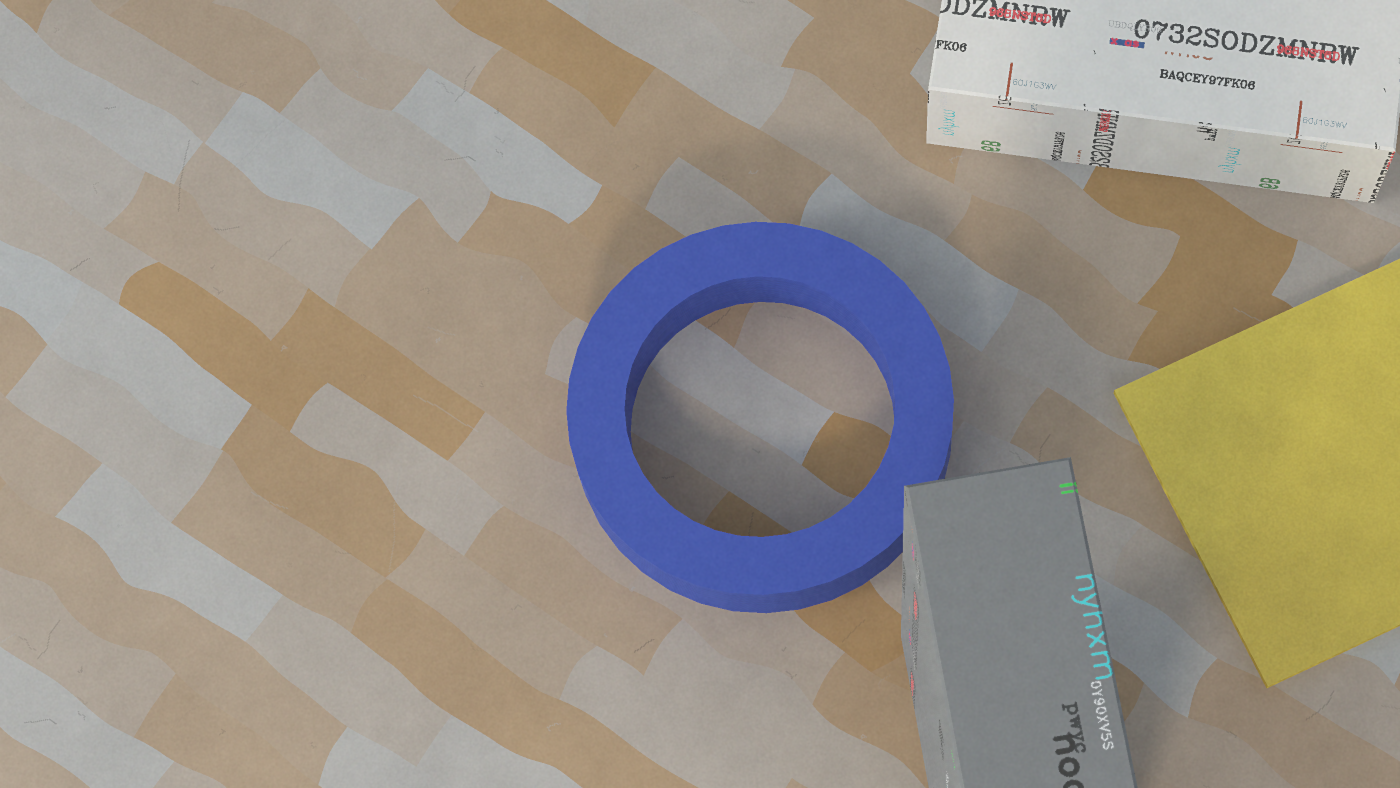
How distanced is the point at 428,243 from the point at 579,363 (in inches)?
2.72

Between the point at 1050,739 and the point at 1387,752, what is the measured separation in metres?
0.201

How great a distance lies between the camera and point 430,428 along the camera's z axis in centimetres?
97.3

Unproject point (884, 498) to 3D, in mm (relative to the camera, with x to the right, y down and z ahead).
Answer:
(51, 29, 935)

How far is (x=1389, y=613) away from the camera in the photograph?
0.939 meters

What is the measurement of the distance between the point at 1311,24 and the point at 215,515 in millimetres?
341

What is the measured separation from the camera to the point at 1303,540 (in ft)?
3.105

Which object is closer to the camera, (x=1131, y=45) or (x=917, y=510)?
(x=917, y=510)

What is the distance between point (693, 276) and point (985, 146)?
97mm

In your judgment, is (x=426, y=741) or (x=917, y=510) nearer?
(x=917, y=510)

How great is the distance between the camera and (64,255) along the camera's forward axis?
3.258ft

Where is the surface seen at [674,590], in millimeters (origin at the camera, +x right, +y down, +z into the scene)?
(-7, 56, 952)

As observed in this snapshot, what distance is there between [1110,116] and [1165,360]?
0.244 feet

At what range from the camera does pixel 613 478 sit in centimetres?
94.1

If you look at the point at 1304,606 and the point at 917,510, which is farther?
the point at 1304,606

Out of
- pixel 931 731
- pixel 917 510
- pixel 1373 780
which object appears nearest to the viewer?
pixel 917 510

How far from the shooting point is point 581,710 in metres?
0.947

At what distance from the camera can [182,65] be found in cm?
100.8

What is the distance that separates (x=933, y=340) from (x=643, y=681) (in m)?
0.126

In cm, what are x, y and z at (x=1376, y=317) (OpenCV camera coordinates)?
(19.4, -2.2, 96.3)

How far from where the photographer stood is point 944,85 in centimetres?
94.5

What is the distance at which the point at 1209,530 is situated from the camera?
0.949m

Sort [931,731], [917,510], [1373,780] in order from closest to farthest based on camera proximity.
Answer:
1. [917,510]
2. [931,731]
3. [1373,780]
